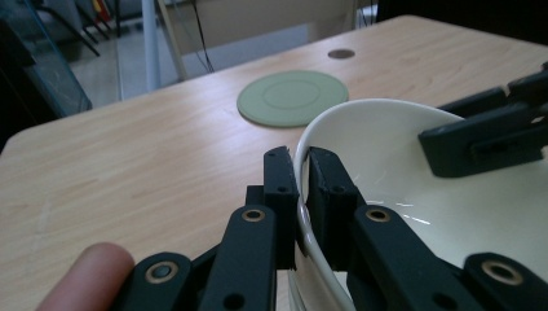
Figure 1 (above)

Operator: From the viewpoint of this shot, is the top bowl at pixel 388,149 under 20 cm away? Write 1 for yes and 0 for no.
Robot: 1
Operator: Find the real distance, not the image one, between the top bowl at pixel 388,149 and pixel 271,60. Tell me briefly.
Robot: ~42.4 cm
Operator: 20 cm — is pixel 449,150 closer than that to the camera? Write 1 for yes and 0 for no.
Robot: 1
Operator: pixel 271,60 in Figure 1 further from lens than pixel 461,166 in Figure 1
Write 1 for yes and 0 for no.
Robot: 1
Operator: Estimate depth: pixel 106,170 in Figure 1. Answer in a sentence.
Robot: It's 33.0 cm away.
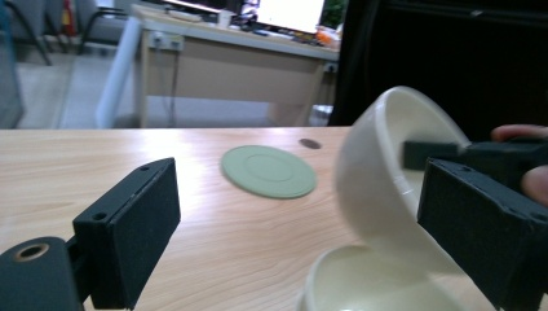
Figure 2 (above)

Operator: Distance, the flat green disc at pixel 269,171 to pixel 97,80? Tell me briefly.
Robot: Roughly 253.0 cm.
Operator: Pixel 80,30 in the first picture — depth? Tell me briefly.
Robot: Somewhere near 270.1 cm.
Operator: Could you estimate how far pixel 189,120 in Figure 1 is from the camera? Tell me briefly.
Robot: About 39.6 cm from the camera.
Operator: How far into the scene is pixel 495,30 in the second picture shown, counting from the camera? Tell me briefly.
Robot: Close to 100.4 cm.
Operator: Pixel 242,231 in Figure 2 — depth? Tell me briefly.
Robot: Depth: 33.0 cm.
